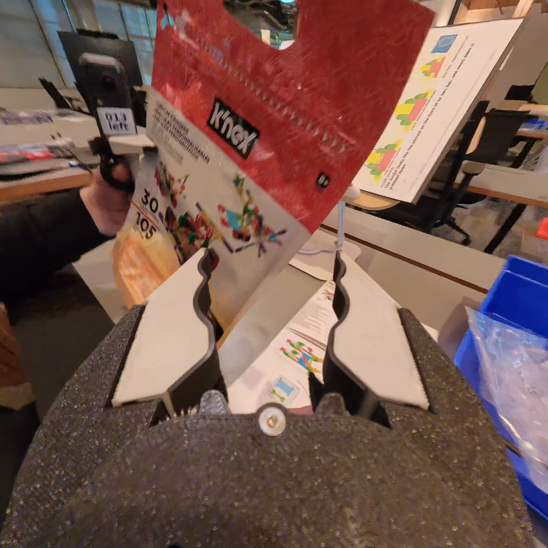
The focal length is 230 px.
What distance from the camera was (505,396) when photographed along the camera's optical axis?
8.91 inches

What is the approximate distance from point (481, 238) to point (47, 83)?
6.72m

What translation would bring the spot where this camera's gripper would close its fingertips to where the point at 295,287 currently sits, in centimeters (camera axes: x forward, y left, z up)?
(27.7, -3.9, -4.1)

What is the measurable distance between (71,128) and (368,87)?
5.945 feet

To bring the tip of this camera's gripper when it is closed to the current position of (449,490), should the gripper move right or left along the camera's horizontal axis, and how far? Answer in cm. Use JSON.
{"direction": "right", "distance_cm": 3.2}

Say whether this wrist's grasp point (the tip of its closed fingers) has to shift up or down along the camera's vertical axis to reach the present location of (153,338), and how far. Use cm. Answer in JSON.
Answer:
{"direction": "down", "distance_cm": 3.6}

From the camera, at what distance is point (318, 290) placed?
421mm

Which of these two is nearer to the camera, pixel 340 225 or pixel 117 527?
pixel 117 527

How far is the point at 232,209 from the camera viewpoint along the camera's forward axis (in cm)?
16.9

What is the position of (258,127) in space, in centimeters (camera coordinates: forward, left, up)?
(14.6, 1.0, 9.3)

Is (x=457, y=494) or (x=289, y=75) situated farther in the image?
(x=289, y=75)

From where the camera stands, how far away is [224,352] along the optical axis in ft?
1.06

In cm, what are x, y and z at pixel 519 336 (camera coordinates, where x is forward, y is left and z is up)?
(26.9, -28.7, -7.3)

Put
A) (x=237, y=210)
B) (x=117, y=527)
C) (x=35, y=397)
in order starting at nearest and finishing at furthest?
(x=117, y=527), (x=237, y=210), (x=35, y=397)

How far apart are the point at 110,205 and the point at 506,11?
8414 millimetres

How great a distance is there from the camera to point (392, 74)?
101 millimetres

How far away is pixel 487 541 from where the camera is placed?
0.121 feet

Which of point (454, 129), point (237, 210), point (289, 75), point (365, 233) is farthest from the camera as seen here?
point (365, 233)

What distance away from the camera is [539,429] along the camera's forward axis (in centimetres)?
20.7

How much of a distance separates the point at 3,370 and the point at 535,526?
1.11 m

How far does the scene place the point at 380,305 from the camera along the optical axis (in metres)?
0.09

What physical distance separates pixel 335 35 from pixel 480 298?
50.2 centimetres

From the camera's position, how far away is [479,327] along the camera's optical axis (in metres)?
0.24

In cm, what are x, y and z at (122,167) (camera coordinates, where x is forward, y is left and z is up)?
(26.1, 17.2, 12.1)

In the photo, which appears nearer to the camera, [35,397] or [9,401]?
[35,397]

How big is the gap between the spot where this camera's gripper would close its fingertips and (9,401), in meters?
0.52

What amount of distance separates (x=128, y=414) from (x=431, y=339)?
0.298 feet
